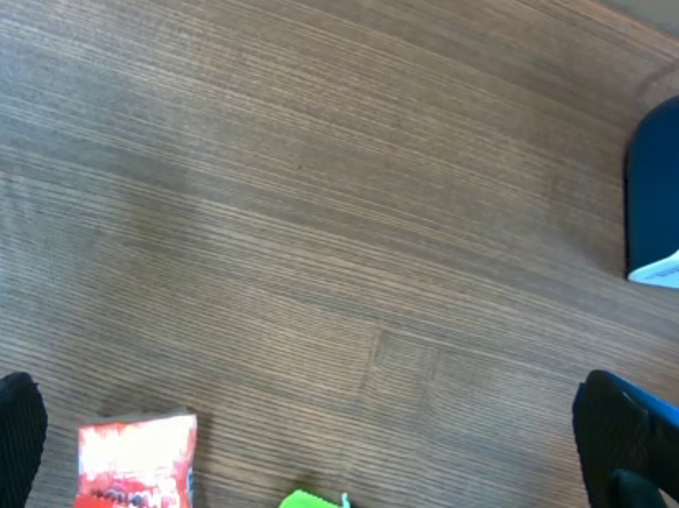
<question>How far left/right, up/down and in/out from the fingertips is the red packet at <137, 451>? [inches] Return JSON. Count right and down and forward as positive.</question>
<answer>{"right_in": -3.0, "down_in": 5.0, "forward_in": 3.7}</answer>
